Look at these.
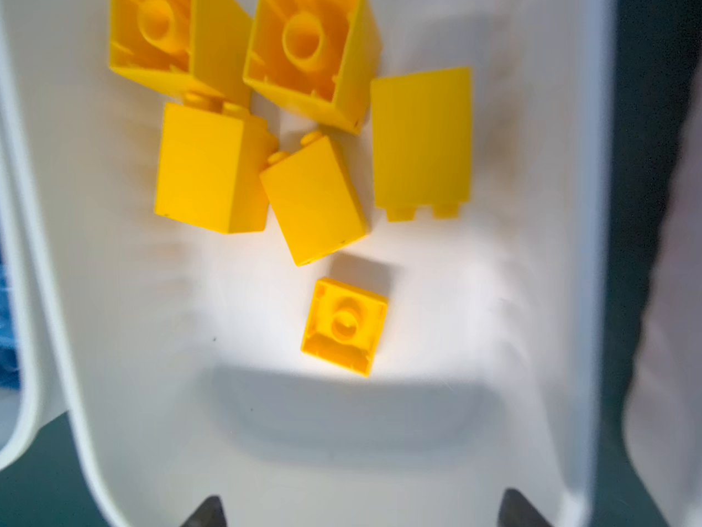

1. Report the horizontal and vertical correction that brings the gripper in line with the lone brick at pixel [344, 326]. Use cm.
0.2 to the left and 0.7 up
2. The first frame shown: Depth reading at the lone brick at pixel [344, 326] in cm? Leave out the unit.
16.1
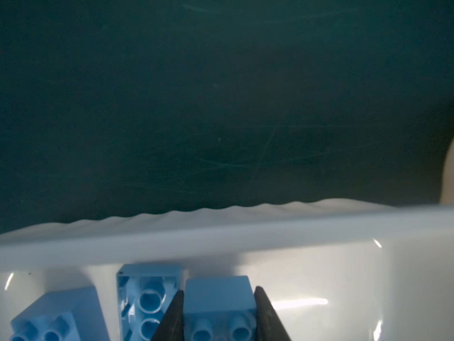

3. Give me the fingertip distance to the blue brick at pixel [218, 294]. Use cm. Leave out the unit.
1.4
